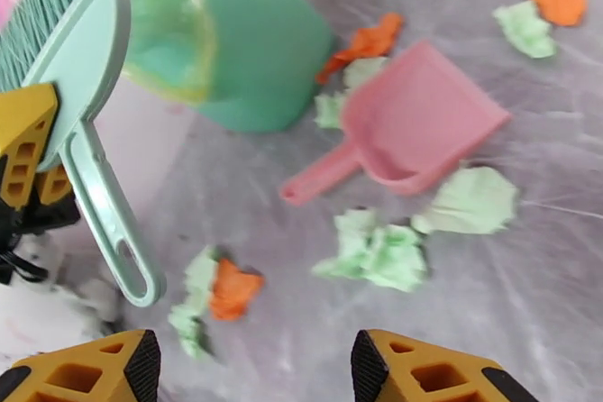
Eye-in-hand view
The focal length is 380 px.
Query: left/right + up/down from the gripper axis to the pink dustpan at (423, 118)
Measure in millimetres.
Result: The gripper should go 154 millimetres to the right and 30 millimetres down.
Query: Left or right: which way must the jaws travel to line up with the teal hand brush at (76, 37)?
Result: The teal hand brush at (76, 37)? left.
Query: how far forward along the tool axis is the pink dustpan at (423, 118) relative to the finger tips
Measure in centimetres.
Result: Close to 24.5 centimetres.
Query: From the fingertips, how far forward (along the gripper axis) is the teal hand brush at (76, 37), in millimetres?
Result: Approximately 101 millimetres.
